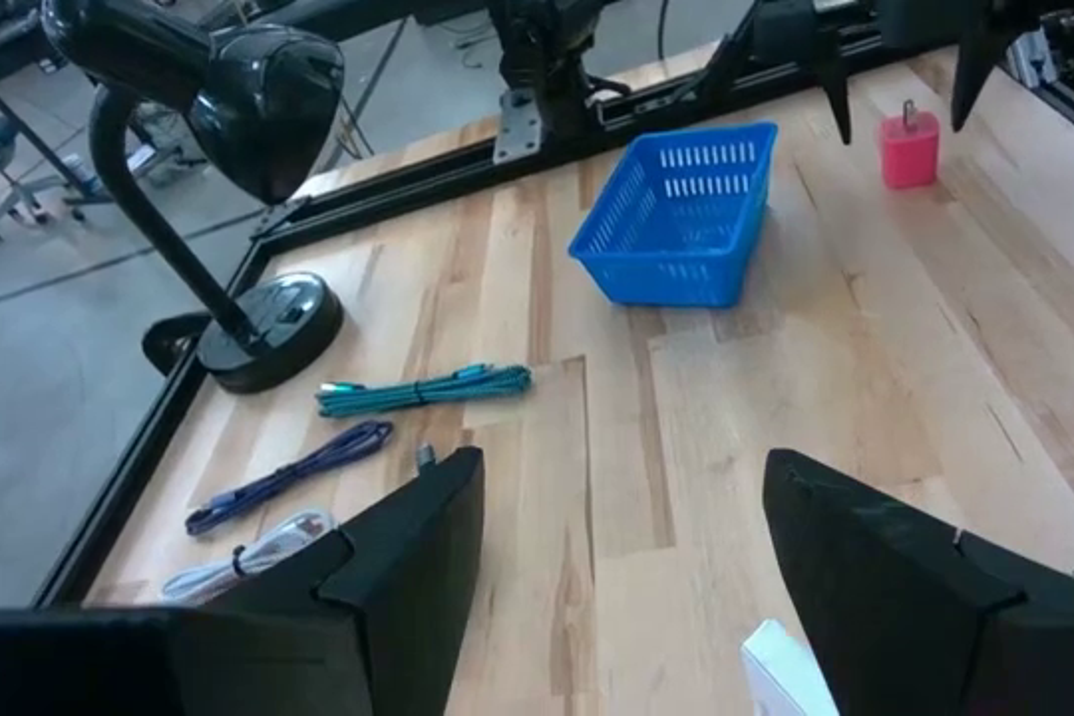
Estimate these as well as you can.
1. So how long's the pink plug block near <905, 152>?
57 mm
2. How much distance separates the camera from the pink plug block near <905, 152>?
433 mm
